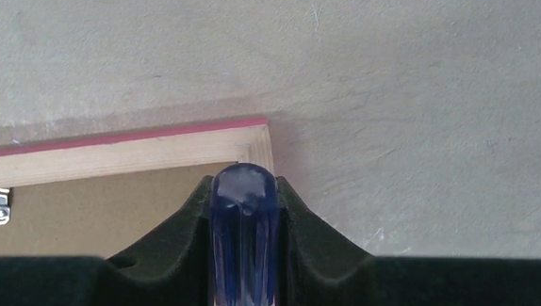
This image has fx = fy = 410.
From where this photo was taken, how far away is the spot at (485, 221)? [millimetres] 203
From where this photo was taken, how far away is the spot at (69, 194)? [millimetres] 183
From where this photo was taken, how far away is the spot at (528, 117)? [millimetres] 192
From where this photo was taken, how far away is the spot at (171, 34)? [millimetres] 178
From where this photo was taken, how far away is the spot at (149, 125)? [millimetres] 186
